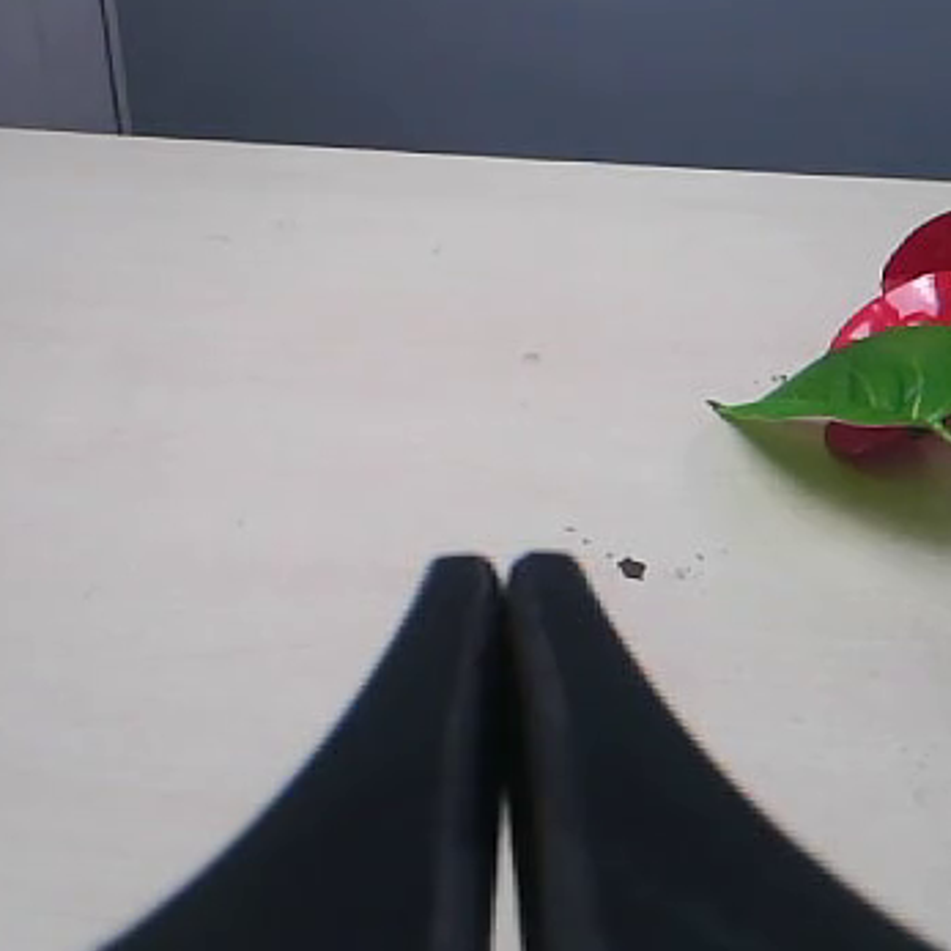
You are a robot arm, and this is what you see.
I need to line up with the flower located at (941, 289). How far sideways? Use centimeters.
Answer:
15.9 centimeters right
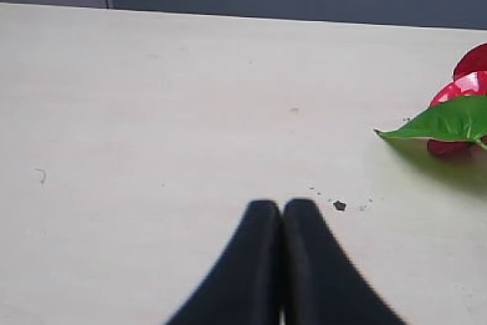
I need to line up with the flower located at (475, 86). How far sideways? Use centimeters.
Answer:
15.4 centimeters right
